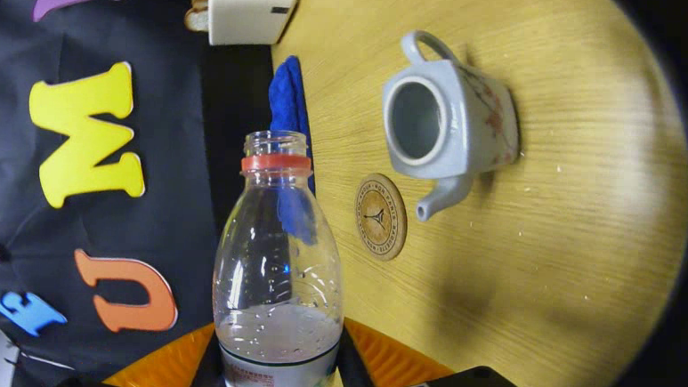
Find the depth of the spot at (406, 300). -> About 20.4 cm from the camera.
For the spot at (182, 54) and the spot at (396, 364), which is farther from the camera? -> The spot at (182, 54).
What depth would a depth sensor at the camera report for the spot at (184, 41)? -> The camera is 45.6 cm from the spot at (184, 41).
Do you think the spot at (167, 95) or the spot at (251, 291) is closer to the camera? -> The spot at (251, 291) sits closer.
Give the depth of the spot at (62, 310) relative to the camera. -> That's 43.1 cm.
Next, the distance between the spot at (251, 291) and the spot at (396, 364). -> Looks like 6.5 cm.
